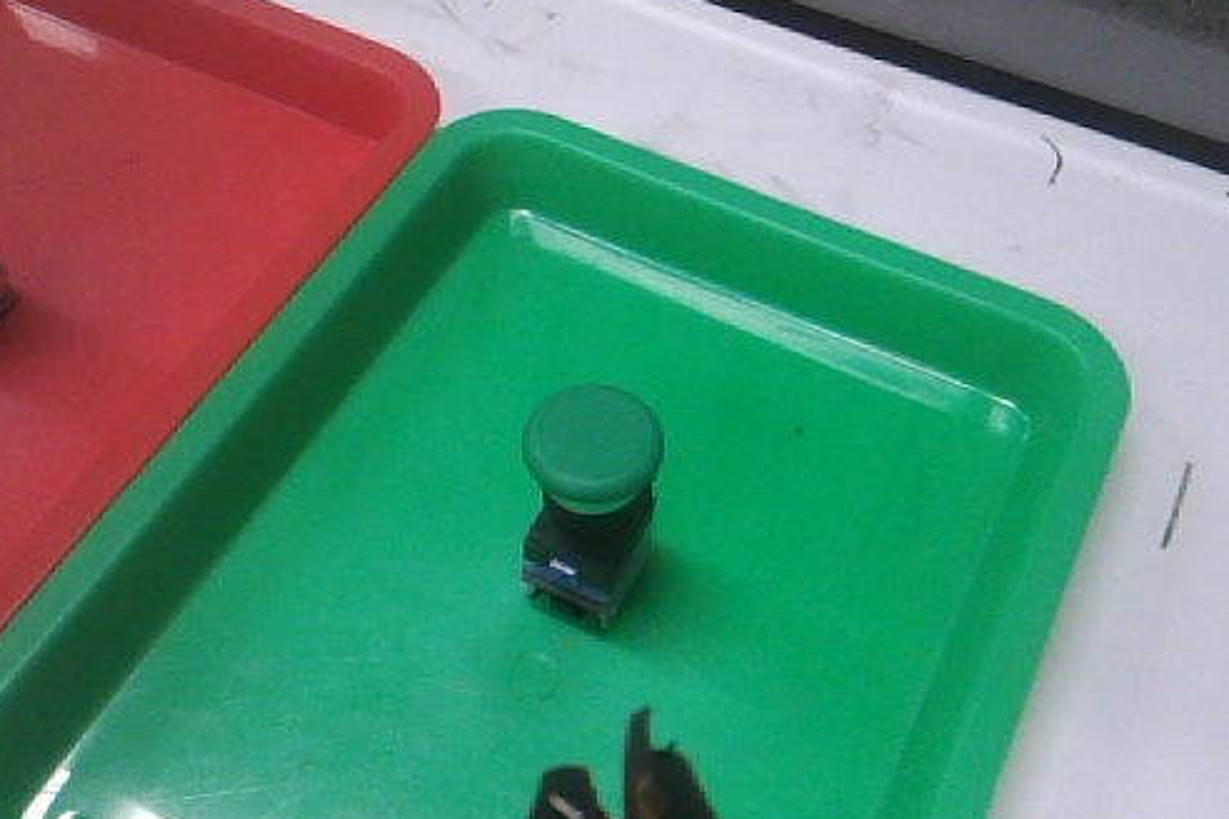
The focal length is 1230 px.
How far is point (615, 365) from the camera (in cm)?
43.3
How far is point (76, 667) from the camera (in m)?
0.350
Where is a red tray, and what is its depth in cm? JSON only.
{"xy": [163, 141], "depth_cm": 48.1}
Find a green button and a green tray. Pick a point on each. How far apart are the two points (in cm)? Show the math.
Green button: pixel (590, 445), depth ≈ 32.5 cm
Green tray: pixel (218, 800), depth ≈ 34.6 cm
Gap across the image ≈ 14.3 cm
Depth gap = 34.6 - 32.5 = 2.1 cm
Distance = √(gap across the image² + depth gap²) = √(14.3² + 2.1²) = 14.5 cm
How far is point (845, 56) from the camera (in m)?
0.524
